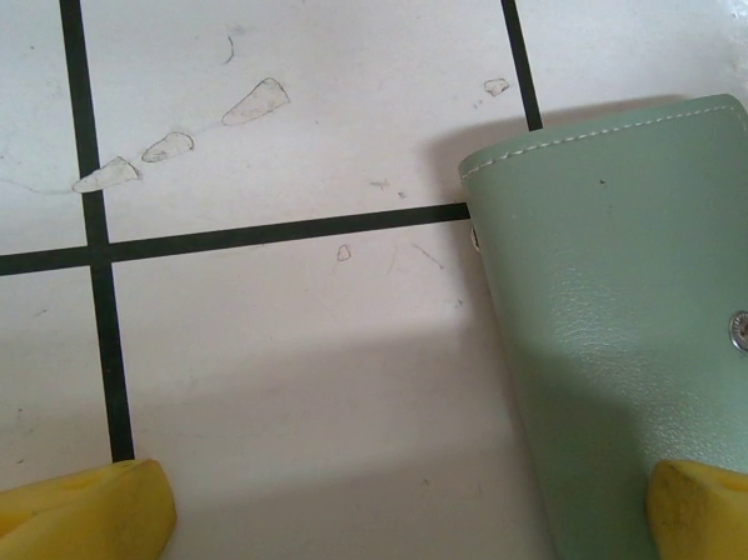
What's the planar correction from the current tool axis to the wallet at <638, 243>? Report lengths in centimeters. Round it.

Right 5 centimeters; up 4 centimeters.

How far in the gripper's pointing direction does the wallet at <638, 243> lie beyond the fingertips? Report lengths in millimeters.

26 millimeters.

